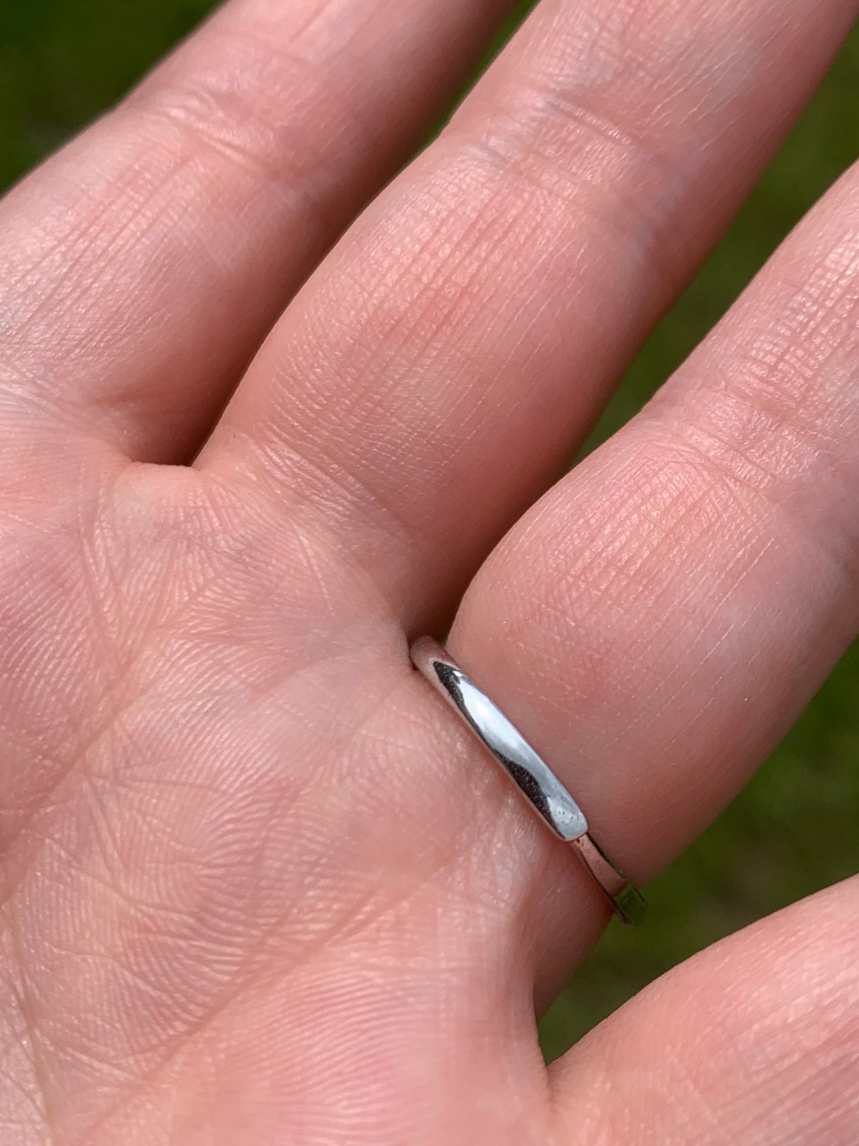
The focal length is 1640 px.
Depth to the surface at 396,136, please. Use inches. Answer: 4.1
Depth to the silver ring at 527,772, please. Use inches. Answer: 3.4
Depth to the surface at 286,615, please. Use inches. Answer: 3.6
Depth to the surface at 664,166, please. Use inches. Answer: 3.8
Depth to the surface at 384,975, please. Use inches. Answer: 3.3
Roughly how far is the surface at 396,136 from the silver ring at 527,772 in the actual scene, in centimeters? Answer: 4.3
